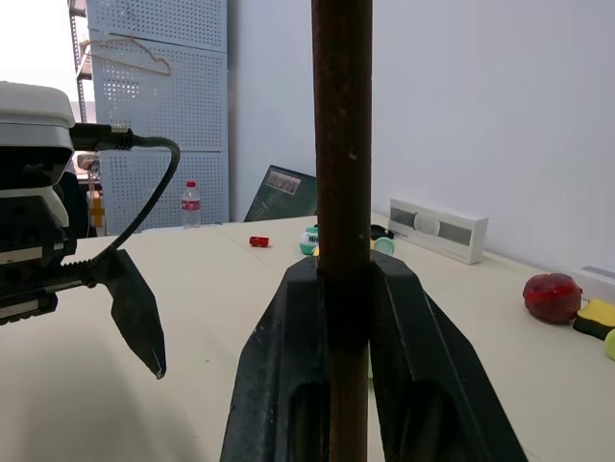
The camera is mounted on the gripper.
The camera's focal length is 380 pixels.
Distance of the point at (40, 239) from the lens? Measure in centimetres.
17.8 cm
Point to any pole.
(342, 144)
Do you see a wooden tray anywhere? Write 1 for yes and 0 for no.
0
